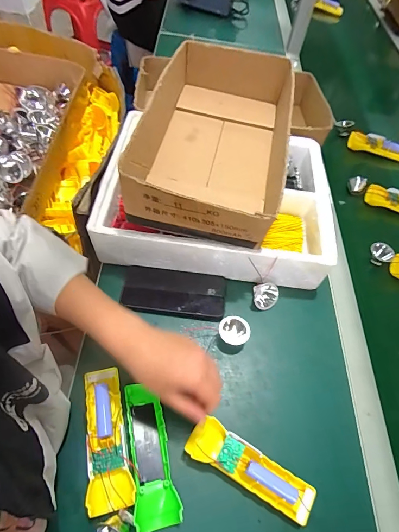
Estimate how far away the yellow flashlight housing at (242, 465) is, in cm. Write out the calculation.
Edges: (192, 431), (313, 505)
Physical size ≈ 17.4 cm
Size in pixels = √((313 - 192)² + (505 - 431)²) = 142 px
Focal length ≈ 300 px
Depth = focal length × physical size / size in pixels = 300 × 17.4 / 142 = 36.8 cm
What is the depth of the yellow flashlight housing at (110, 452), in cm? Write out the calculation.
Edges: (110, 367), (110, 516)
Physical size ≈ 18.3 cm
Size in pixels = 516 - 367 = 149 px
Depth = focal length × physical size / size in pixels = 300 × 18.3 / 149 = 36.8 cm
